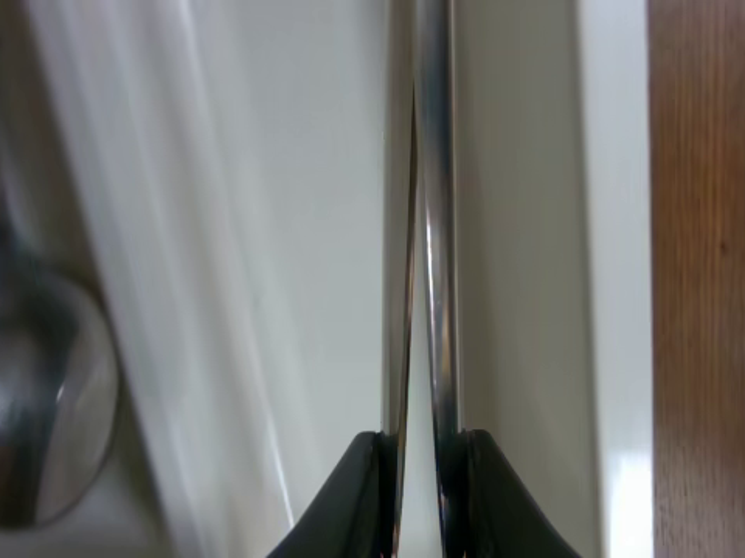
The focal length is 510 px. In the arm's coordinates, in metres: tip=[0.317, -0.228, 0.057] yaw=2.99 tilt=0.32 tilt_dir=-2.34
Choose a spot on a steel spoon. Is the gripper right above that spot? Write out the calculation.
Steel spoon: at (28, 385)
Spot straight below the gripper: (387, 347)
Offset right in the image ≈ -0.096 m
Offset up in the image ≈ -0.002 m
Image right, in the arm's axes = (cos(yaw), sin(yaw)) = (cos(2.99), sin(2.99)) = (-0.989, 0.151)
Image up, in the arm's axes = (-sin(yaw), cos(yaw)) = (-0.151, -0.989)
Move = offset right · image right + offset up · image up = -0.096 · (-0.989, 0.151) + (-0.002) · (-0.151, -0.989) = (0.095, -0.013) m
New position = tip + move = (0.317, -0.228) + (0.095, -0.013) = (0.412, -0.241) m
Length of the move = √(0.095² + (-0.013)²) = 0.096 m
Lined up (within 0.02 m)? 0.096 ≥ 0.02, so no
